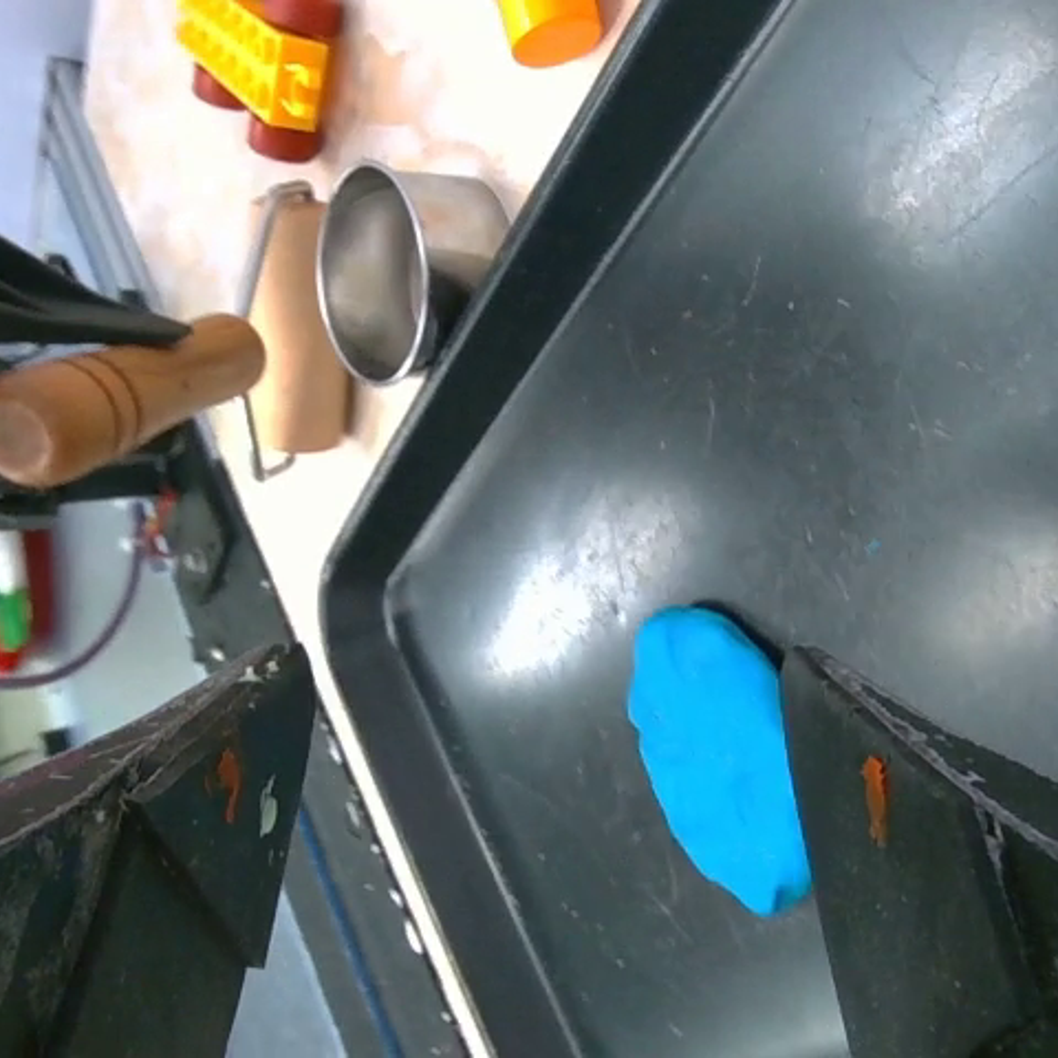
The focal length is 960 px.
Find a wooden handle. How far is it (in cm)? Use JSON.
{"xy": [67, 413], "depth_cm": 22.6}
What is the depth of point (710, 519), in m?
0.25
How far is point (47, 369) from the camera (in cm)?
23.0
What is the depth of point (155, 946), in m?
0.10
